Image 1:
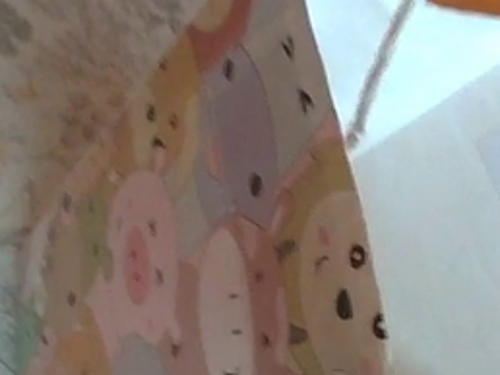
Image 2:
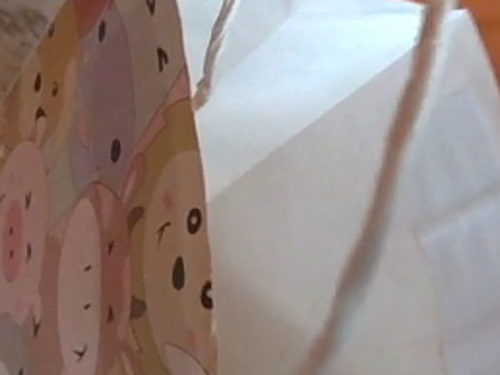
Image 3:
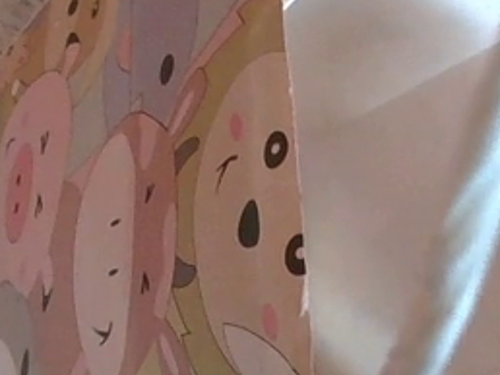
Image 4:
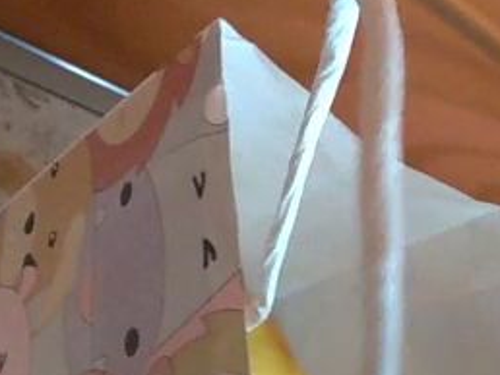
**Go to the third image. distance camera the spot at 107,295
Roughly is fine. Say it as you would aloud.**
fifteen centimetres

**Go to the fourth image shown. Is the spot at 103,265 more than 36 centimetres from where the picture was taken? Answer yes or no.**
no

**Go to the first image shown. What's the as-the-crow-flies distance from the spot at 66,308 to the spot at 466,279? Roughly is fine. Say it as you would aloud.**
sixteen centimetres

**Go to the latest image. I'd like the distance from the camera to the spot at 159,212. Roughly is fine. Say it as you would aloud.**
seventeen centimetres

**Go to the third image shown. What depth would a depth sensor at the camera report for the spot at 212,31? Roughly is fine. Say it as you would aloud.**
fourteen centimetres

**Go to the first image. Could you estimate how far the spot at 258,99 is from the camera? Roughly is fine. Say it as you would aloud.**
twenty centimetres

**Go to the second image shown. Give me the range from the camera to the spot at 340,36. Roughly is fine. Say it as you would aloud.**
twenty-three centimetres

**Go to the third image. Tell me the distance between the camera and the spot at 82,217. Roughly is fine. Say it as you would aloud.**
seventeen centimetres

